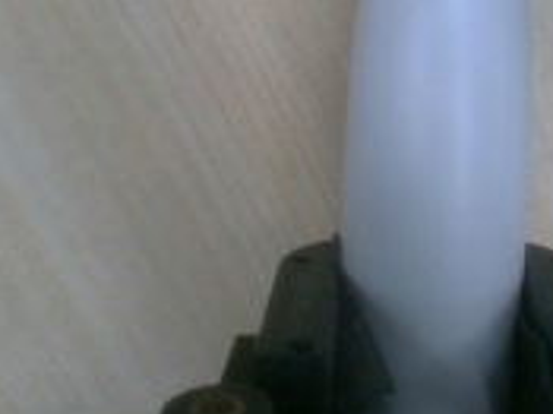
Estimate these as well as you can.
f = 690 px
### How far do you reckon the white electric toothbrush at x=434, y=172 is from the surface at x=437, y=200, in centimeters?
About 0.4 cm, straight-line.

### Given the white electric toothbrush at x=434, y=172 and the surface at x=74, y=241, return the one closer to the camera.
The white electric toothbrush at x=434, y=172, I think.

### How far does the camera sit from the surface at x=396, y=383, in centimeters?
Roughly 8.5 cm.

### Of the two, the surface at x=115, y=30 and the surface at x=437, y=200, which is closest to the camera?
The nearer one is the surface at x=437, y=200.

### Report the depth value at the surface at x=219, y=143. Report lengths in centimeters.
Close to 12.3 cm.

### If I'm looking through this camera, how far away is the surface at x=282, y=295, in centimeters?
8.6 cm, roughly.

